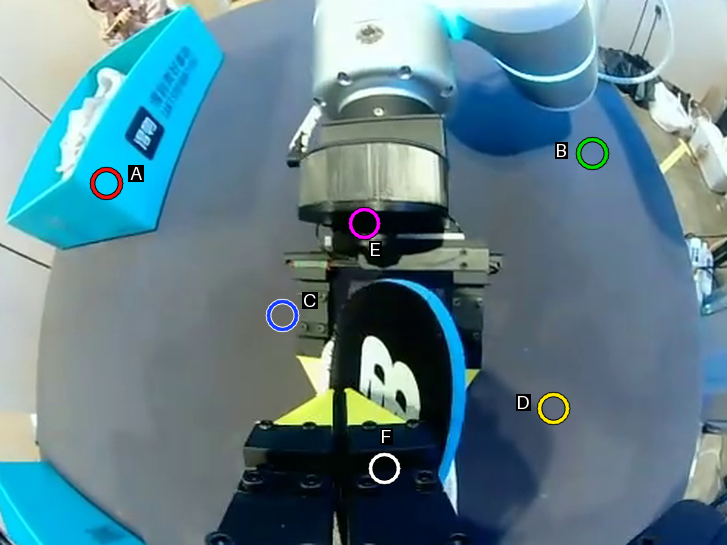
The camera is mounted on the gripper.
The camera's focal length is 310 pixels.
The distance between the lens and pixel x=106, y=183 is 233 millimetres.
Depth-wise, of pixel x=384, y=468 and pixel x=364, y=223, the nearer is pixel x=384, y=468.
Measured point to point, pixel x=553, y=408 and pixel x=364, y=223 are 214 millimetres apart.
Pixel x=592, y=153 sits 259 millimetres from the camera.
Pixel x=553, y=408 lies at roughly 199 millimetres from the camera.
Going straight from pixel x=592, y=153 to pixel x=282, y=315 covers 372 millimetres.
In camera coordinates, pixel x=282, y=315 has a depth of 260 millimetres.
